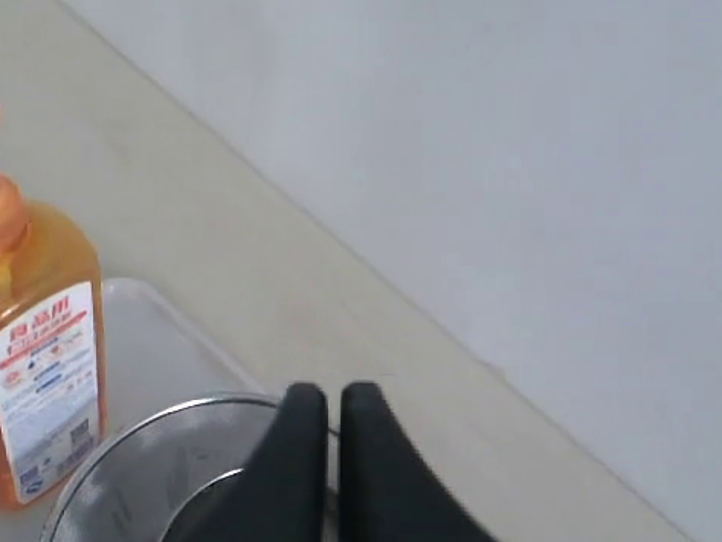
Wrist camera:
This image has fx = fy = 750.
Depth ordering question: the spot at pixel column 35, row 28 in front of the spot at pixel column 232, row 275 relative to the camera?
no
dist the spot at pixel column 0, row 144 to the spot at pixel column 252, row 356? Give it in cm.
34.9 centimeters
What's the camera's distance to the spot at pixel column 103, row 51? Give it in cm.
88.7 centimeters
The spot at pixel column 496, row 185 is how far from the camera? Give it in cm.
56.7 centimeters
